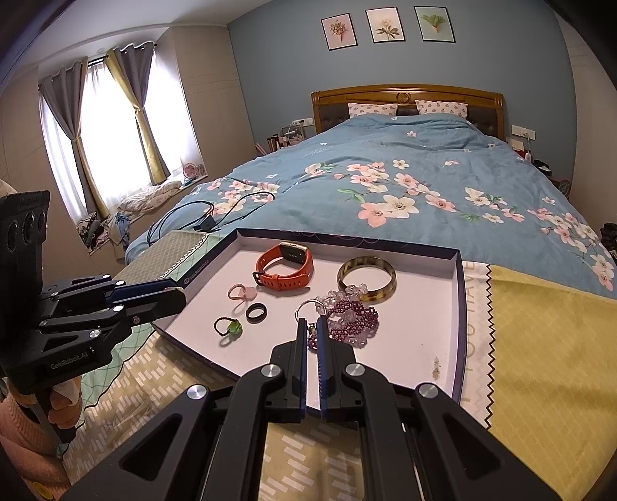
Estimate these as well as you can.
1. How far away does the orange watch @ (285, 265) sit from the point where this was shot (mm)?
294 millimeters.
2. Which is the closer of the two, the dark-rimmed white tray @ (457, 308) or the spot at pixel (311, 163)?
The dark-rimmed white tray @ (457, 308).
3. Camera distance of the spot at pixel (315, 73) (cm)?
179.0 centimeters.
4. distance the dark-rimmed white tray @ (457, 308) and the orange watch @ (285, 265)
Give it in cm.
20.2 centimeters.
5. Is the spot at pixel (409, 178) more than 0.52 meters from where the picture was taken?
Yes.
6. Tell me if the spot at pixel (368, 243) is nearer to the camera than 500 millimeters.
Yes.
